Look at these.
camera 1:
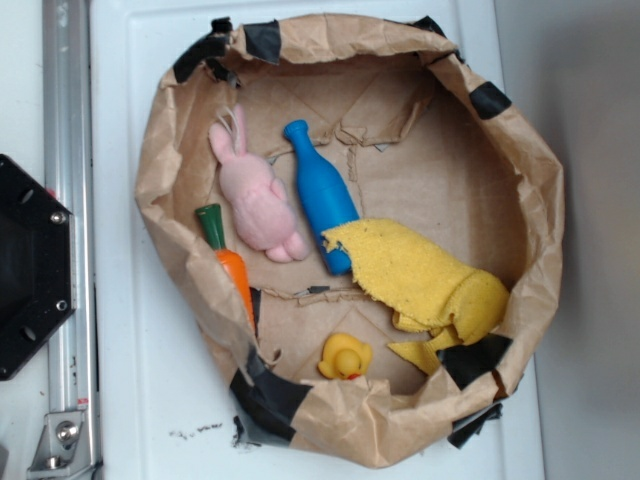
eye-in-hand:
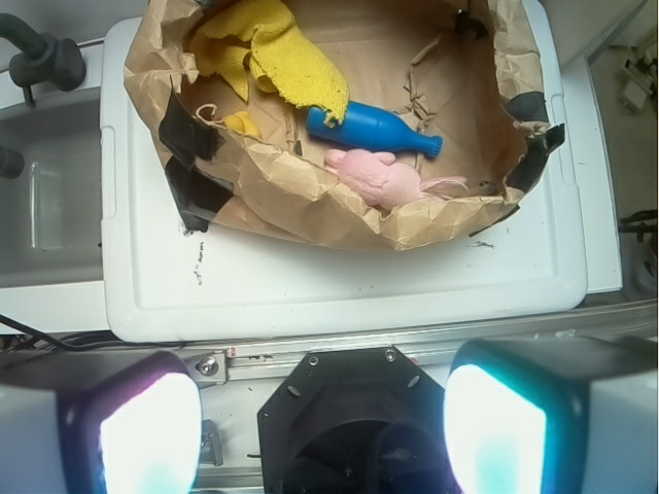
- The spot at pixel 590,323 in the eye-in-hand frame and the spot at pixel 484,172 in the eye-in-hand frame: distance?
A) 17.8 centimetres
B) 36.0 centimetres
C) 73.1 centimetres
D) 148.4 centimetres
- A
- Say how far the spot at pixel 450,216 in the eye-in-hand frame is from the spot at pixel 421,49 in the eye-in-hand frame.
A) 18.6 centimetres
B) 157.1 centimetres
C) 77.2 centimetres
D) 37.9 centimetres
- A
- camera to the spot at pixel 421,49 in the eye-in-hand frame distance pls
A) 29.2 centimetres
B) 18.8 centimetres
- A
